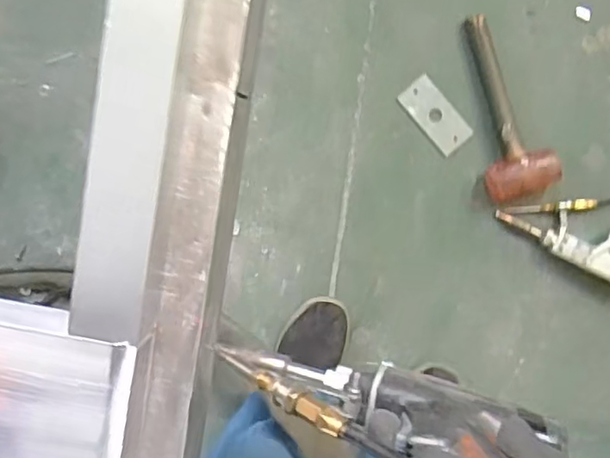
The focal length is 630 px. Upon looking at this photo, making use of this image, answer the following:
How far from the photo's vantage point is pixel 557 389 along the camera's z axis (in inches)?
40.13

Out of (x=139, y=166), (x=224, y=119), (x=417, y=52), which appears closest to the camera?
(x=139, y=166)

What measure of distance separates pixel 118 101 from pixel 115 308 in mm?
141

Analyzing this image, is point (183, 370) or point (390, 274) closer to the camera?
point (183, 370)

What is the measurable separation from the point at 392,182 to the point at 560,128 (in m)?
0.28

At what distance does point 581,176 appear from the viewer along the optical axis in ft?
3.31

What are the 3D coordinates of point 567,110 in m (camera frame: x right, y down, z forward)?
(0.417, -0.188, 0.996)

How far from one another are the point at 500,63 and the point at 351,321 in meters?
0.47

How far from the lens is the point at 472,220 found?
39.61 inches

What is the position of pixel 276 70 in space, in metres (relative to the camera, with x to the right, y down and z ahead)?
(-0.043, -0.245, 0.969)

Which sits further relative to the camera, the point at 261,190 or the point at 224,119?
the point at 261,190

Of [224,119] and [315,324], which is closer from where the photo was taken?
[224,119]

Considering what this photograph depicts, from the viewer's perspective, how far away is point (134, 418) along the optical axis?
19.69 inches

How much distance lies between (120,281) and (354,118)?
0.63 metres

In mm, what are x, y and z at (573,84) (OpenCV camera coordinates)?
(422, -227, 988)

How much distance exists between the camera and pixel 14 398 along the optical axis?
18.04 inches

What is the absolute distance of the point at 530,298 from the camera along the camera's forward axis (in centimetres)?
101.5

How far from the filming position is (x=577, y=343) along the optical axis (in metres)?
1.01

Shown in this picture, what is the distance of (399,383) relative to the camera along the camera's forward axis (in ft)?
1.32

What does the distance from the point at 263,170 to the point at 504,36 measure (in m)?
0.43

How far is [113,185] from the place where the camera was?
0.42 meters

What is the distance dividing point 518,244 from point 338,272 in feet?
0.96

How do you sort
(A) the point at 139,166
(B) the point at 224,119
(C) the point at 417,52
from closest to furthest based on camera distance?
(A) the point at 139,166 < (B) the point at 224,119 < (C) the point at 417,52
